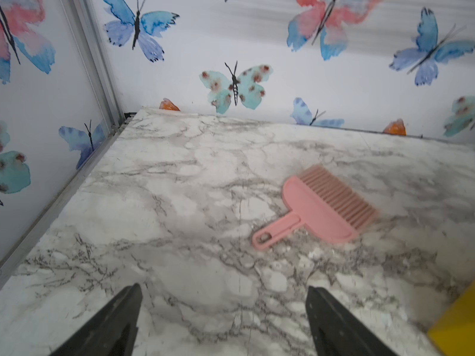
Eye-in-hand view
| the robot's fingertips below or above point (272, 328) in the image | above |
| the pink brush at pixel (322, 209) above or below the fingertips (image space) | above |
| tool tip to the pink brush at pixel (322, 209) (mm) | 238 |
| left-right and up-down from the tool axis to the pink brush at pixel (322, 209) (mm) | right 144 and down 75 |
